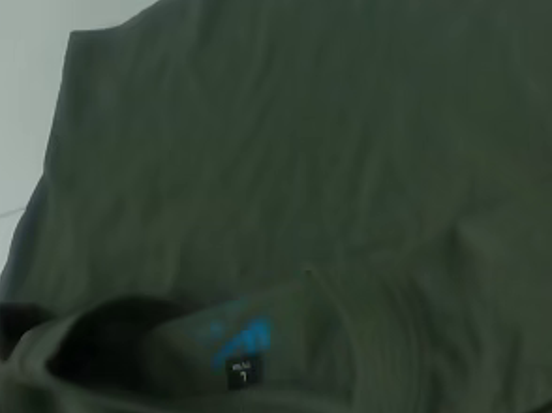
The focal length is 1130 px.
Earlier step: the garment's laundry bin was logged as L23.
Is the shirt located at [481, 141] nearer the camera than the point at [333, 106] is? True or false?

true

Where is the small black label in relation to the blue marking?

The small black label is just below the blue marking, on the inside of the garment.

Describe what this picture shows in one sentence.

A dark green garment with a blue print and a small black label inside its neckline lies against a pale surface in dim light.

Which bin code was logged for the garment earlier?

The garment's laundry bin was logged as L23.

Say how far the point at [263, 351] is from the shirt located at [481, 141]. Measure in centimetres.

11.8 centimetres

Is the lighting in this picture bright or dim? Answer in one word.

Dim

